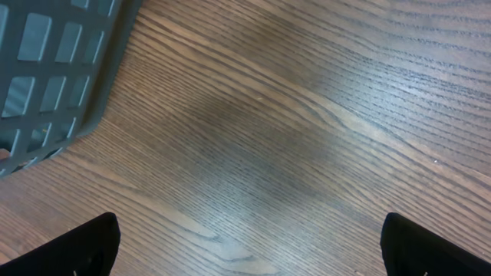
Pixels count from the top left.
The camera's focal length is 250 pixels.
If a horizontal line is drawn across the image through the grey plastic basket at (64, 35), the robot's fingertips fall below it.
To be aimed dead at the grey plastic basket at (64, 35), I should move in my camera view up.
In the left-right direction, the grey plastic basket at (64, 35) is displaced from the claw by 11.9 cm to the left.
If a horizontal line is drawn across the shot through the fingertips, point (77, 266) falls below it.
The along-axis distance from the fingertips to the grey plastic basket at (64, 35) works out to 10.4 cm.
